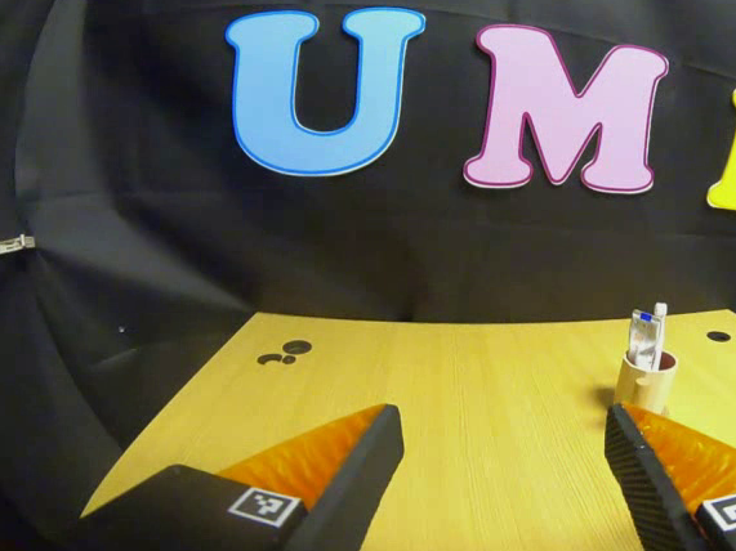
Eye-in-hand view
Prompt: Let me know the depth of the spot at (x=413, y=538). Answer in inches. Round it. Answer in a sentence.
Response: The camera sees the spot at (x=413, y=538) at a depth of 13 inches.

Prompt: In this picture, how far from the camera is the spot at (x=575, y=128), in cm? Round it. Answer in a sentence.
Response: From the viewpoint of this photo, the spot at (x=575, y=128) is 57 centimeters away.

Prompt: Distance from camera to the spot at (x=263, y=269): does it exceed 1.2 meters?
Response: No

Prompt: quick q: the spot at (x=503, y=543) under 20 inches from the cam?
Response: Yes

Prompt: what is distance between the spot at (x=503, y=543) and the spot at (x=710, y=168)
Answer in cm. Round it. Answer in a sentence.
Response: In the real scene, the spot at (x=503, y=543) and the spot at (x=710, y=168) are separated by 78 centimeters, point to point.

